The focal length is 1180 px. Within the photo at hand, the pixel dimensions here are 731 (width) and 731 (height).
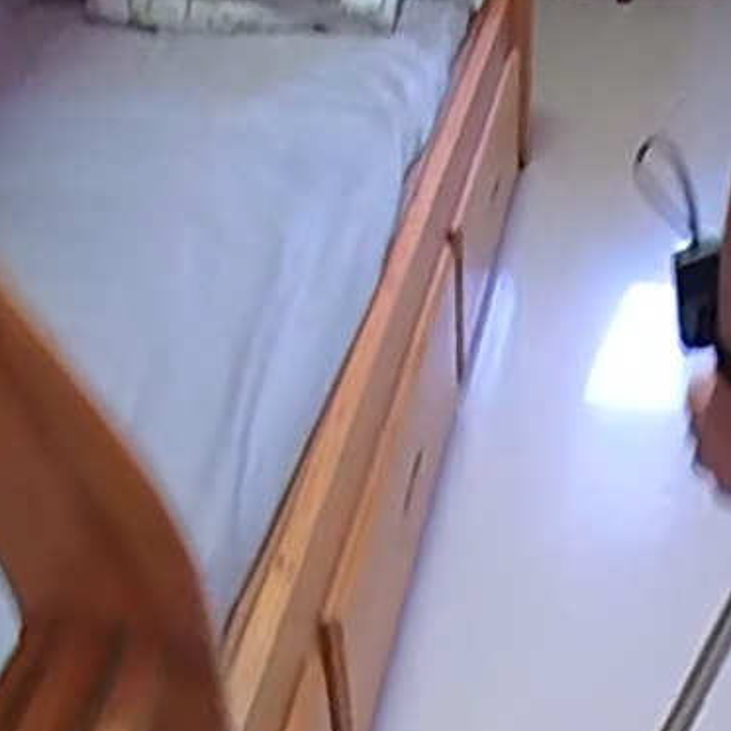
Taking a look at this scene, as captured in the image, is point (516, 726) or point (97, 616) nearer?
point (97, 616)

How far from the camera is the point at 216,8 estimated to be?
1559 mm

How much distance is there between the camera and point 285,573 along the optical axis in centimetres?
92.5

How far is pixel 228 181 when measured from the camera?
127.8cm

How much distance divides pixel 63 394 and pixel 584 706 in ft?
3.32

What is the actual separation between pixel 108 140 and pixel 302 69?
0.34m

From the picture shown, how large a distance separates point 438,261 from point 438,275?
18mm

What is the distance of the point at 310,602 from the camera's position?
981mm

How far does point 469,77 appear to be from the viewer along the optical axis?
165.1 cm

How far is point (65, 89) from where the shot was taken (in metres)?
1.39

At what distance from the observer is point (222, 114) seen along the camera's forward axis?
4.559ft

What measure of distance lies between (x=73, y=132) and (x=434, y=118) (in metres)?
0.46

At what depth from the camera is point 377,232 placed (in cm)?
124.7

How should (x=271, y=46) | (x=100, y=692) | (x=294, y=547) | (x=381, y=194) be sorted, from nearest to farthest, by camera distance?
(x=100, y=692) → (x=294, y=547) → (x=381, y=194) → (x=271, y=46)

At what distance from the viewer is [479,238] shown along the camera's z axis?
1834mm

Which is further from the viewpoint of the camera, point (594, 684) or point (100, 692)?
point (594, 684)

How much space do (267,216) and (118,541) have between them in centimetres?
79.6

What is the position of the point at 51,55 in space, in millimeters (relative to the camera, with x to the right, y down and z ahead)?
(-398, -394, 1494)

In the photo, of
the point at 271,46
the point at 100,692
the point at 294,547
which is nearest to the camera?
the point at 100,692

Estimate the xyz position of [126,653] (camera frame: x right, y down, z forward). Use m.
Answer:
(-0.099, 0.119, 0.496)

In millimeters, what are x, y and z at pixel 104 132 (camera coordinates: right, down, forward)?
(-285, -255, 1288)

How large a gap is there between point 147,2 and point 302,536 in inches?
35.70

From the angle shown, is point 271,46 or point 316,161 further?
point 271,46
